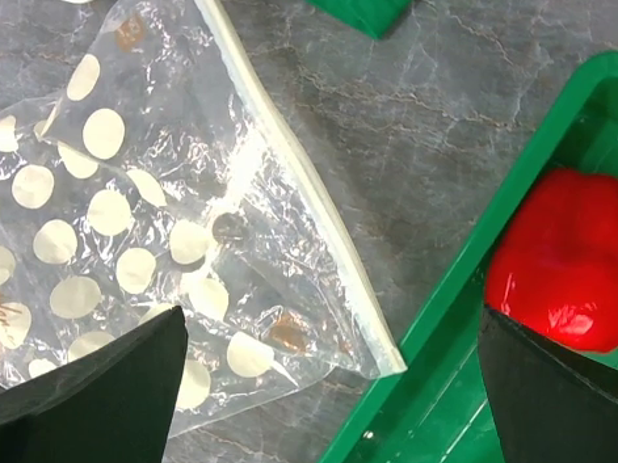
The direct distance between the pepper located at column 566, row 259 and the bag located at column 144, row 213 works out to 24.2 cm.
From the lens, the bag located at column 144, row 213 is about 32.6 cm away.
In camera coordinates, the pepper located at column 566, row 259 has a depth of 23.2 cm.
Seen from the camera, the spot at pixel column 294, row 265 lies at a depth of 28.7 cm.
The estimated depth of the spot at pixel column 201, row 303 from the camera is 31.1 cm.
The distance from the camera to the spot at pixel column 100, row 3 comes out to 35.3 cm.
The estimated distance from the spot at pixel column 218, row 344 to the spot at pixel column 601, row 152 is 24.9 cm.
